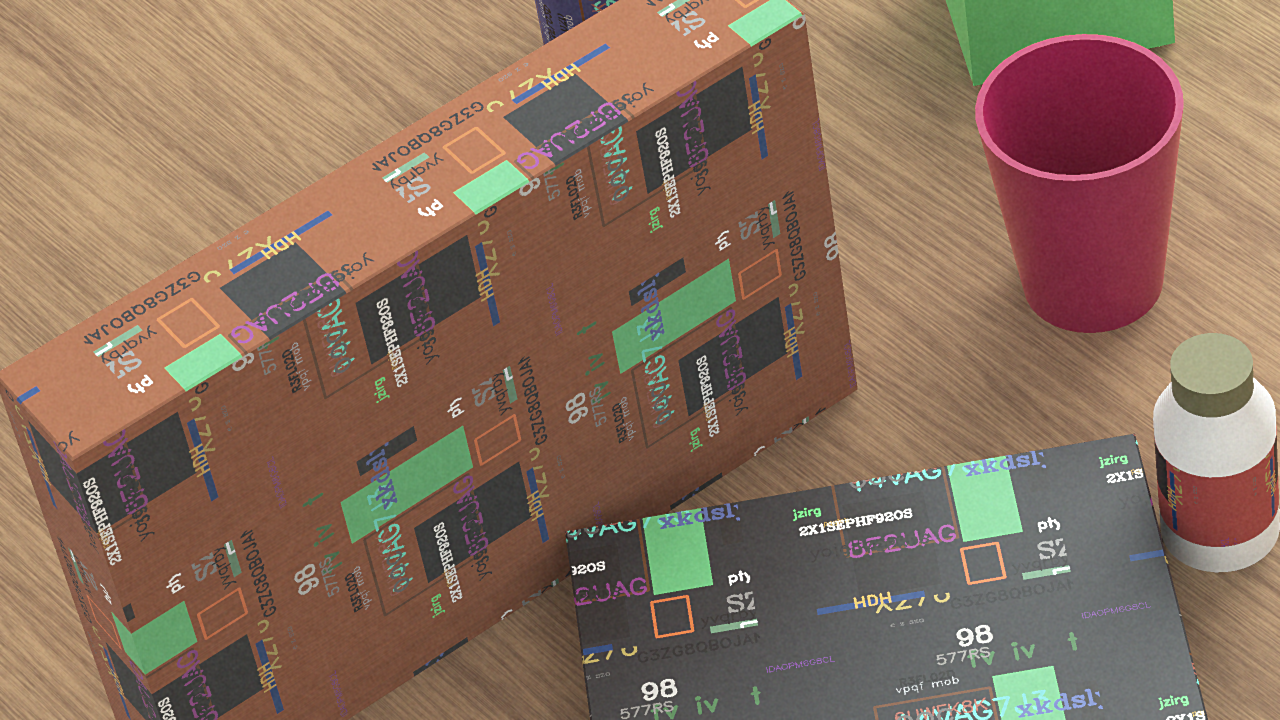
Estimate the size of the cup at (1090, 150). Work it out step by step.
Actual size ≈ 11.7 cm
Edges: (1059, 37), (1138, 318)
Apparent size = sqrt((1138 - 1059)^2 + (318 - 37)^2) = 292 px
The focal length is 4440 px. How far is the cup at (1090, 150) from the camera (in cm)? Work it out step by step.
Depth = focal length * actual size / apparent size = 4440 * 11.7 / 292 = 177.9 cm
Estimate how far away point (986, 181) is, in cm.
183.0
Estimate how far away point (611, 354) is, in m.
1.654
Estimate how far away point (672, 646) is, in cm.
165.0
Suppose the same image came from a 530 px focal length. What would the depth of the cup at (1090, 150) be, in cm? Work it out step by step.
Depth = focal length * actual size / apparent size = 530 * 11.7 / 292 = 21.2 cm
